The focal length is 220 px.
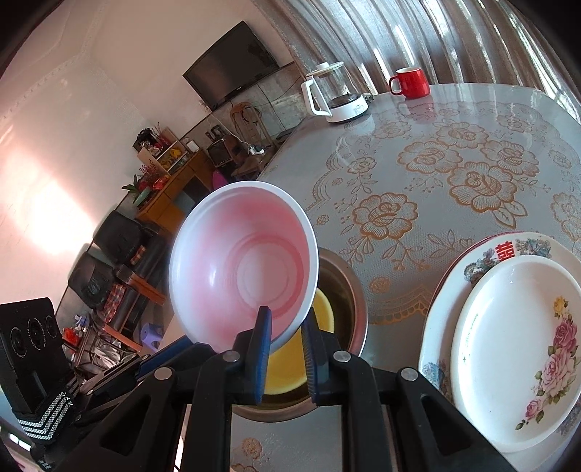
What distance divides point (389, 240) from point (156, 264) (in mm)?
2638

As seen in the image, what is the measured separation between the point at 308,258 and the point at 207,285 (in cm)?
9.2

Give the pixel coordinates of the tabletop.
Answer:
(472, 120)

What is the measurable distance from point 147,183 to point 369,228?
2.921 meters

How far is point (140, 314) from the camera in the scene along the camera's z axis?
217.6 cm

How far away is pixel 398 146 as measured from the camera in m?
0.339

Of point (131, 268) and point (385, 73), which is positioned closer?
point (385, 73)

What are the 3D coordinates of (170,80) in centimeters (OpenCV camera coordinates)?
(-134.0, -201.8, 175.8)

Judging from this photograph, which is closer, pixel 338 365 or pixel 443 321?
pixel 338 365

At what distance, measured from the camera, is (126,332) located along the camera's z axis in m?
2.028

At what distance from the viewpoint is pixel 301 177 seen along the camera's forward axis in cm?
44.0

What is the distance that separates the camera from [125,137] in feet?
7.076

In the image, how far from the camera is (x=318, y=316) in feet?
0.608

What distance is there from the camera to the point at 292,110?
178.8 centimetres

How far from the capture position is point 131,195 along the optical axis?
229.3 cm

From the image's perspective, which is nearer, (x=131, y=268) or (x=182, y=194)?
(x=131, y=268)

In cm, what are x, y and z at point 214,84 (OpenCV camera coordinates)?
(-72.7, -172.0, 170.4)

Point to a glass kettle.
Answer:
(335, 96)

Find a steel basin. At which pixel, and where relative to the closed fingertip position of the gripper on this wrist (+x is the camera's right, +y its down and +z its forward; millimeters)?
(358, 316), offset (52, 9, 25)

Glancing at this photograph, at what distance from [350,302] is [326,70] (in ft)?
1.838
